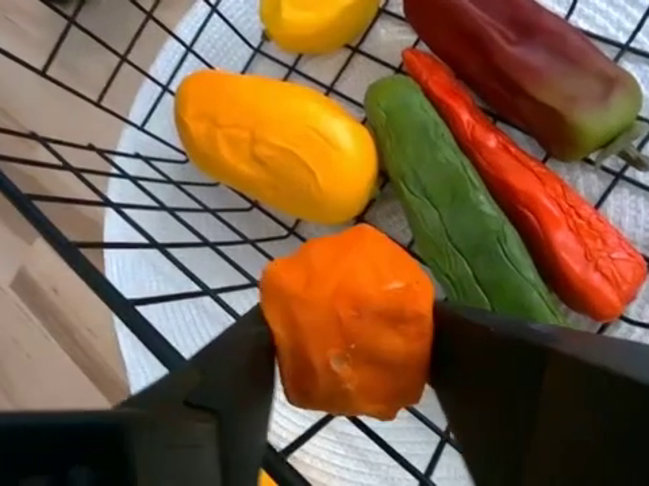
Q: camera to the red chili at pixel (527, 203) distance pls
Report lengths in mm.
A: Approx. 174 mm
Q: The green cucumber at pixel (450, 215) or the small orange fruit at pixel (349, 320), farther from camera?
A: The green cucumber
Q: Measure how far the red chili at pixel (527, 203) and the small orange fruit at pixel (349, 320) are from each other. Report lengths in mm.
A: Approx. 117 mm
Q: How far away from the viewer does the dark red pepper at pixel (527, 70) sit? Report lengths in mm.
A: Approx. 181 mm
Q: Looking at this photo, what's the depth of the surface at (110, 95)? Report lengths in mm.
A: Approx. 309 mm
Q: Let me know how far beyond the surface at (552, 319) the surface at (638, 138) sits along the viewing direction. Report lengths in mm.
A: Approx. 30 mm
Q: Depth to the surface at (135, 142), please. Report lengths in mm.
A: Approx. 290 mm
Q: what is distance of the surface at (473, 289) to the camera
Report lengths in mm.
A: Approx. 172 mm
